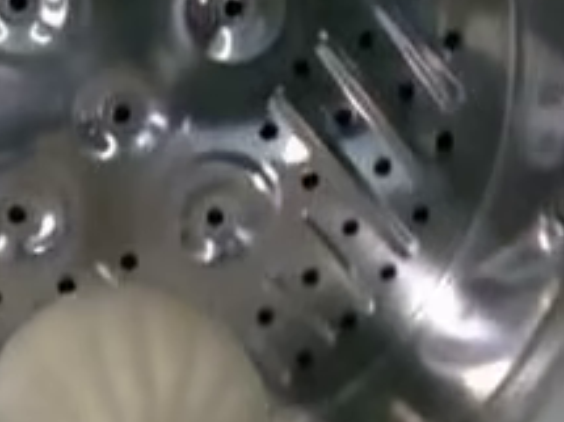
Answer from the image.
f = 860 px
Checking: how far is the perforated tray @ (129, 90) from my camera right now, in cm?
~29.4 cm
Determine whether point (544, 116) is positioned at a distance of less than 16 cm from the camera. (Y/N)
N
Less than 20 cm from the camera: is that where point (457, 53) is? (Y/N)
N
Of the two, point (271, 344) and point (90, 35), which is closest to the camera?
Point (90, 35)
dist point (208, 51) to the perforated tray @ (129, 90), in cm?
~3.0 cm
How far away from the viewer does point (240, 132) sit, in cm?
~31.0 cm
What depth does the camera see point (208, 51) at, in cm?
~29.9 cm
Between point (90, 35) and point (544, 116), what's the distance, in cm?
~15.6 cm
